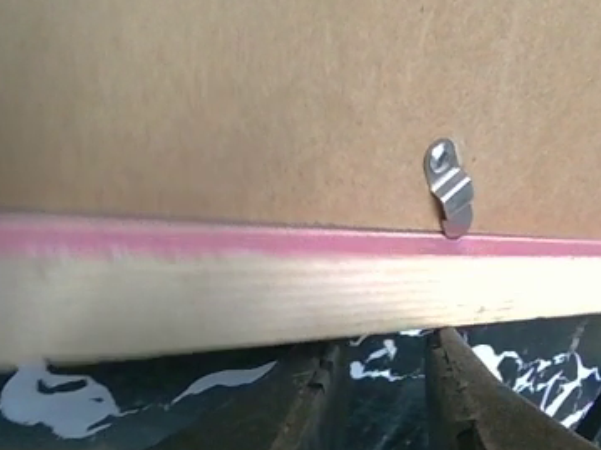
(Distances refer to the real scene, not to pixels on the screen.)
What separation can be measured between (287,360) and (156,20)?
0.176 ft

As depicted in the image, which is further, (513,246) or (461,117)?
(513,246)

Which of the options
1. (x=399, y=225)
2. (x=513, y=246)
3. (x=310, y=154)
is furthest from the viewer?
(x=513, y=246)

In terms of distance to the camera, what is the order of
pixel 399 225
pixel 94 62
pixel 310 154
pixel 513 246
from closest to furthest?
pixel 94 62, pixel 310 154, pixel 399 225, pixel 513 246

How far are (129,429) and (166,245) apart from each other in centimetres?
3.8

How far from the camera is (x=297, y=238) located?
0.13 meters

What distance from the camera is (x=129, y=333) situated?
0.377 ft

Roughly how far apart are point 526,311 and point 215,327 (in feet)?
0.29

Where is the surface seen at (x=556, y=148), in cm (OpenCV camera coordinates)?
(6.0, -1.8, 16.4)

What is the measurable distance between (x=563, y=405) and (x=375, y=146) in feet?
0.46

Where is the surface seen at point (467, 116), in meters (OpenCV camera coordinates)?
(0.034, -0.022, 0.143)

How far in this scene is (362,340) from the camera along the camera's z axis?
0.16 metres

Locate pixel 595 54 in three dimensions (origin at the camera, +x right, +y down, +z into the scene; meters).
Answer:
(0.066, -0.039, 0.157)

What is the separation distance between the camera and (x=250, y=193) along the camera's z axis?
0.12m

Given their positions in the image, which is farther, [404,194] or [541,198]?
[541,198]

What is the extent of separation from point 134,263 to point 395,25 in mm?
58

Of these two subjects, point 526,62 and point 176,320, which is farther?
point 526,62

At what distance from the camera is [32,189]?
102 mm

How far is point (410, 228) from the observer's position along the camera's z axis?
0.15 metres

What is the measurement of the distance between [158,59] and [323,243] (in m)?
0.05

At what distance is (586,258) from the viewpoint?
0.18 metres

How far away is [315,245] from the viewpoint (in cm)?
13.2

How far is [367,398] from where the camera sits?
0.545 ft
